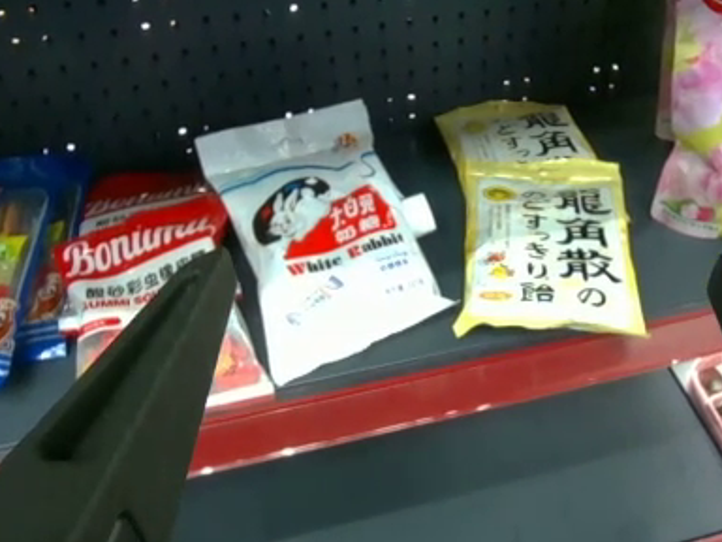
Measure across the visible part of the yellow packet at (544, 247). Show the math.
Actual size: about 12.2 cm
Endpoints: (466, 248), (628, 247)
Apparent size = sqrt((628 - 466)^2 + (248 - 247)^2) = 162 px
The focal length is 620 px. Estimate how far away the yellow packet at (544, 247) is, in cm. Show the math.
Distance = focal length * actual size / apparent size = 620 * 12.2 / 162 = 46.7 cm
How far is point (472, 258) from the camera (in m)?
0.461
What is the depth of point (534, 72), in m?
0.612
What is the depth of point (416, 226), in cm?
48.7
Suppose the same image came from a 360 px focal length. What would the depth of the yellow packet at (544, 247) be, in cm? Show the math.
Distance = focal length * actual size / apparent size = 360 * 12.2 / 162 = 27.1 cm
